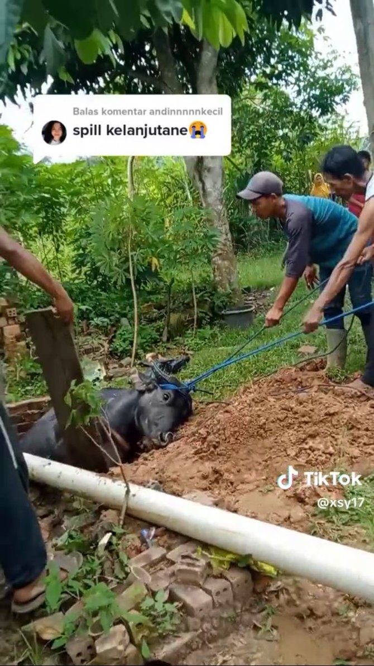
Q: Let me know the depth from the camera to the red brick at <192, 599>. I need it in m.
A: 3.76 m
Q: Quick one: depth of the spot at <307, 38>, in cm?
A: 483 cm
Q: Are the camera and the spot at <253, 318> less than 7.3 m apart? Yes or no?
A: Yes
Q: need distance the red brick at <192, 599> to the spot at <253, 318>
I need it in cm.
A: 199 cm
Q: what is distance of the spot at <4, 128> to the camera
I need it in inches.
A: 184 in
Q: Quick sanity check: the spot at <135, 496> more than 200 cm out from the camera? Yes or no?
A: Yes
